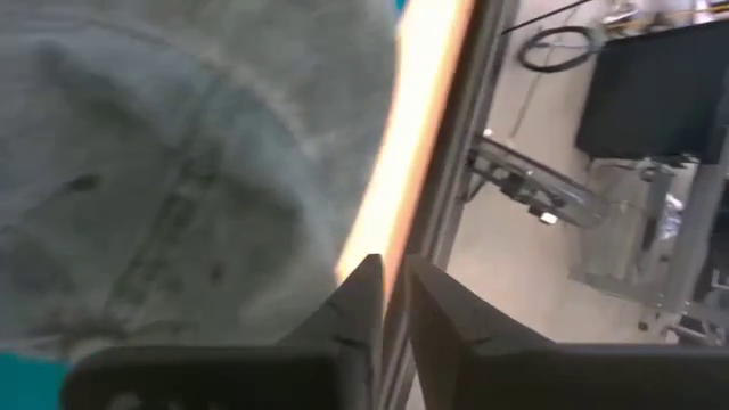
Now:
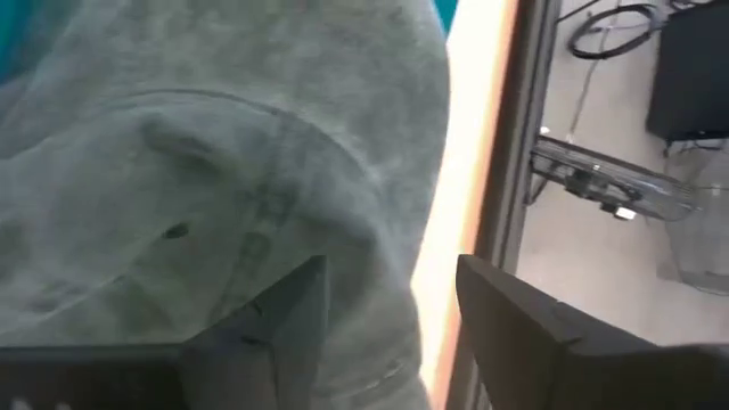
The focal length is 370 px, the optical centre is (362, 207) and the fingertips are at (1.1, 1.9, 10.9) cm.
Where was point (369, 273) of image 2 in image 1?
[293, 245]
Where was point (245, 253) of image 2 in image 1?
[164, 216]
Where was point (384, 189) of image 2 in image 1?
[318, 164]
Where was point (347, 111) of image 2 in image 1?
[287, 77]
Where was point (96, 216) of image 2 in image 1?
out of view
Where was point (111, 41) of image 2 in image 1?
out of view
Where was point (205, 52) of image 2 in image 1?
out of view
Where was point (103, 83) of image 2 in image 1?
out of view
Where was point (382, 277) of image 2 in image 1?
[305, 248]
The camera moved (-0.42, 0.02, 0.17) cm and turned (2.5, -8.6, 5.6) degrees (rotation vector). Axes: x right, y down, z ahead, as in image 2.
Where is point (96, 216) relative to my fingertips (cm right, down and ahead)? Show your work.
Match in image 1: out of view, so can't triangulate
Estimated depth ≈ 11.4 cm
Right of the camera = (x - centre x) × depth / focal length = (96 - 362) × 11.4 / 370 = -8.2 cm
Down from the camera = (y - centre y) × depth / focal length = (216 - 207) × 11.4 / 370 = 0.3 cm
From the fingertips = (right, down, depth) - fingertips = (-8.2, 0.3, 11.4) - (1.1, 1.9, 10.9) = (-9.3, -1.6, 0.5) cm
Is that point where the fingertips would close? no
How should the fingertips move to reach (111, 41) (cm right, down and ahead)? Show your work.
Match in image 1: out of view, so can't triangulate
Estimated depth ≈ 12.5 cm
Right of the camera ≈ -8.6 cm
Down from the camera ≈ -5.7 cm
From the fingertips = (right, down, depth) - fingertips = (-8.6, -5.7, 12.5) - (1.1, 1.9, 10.9) = (-9.7, -7.6, 1.6) cm
Is that point where the fingertips would close? no
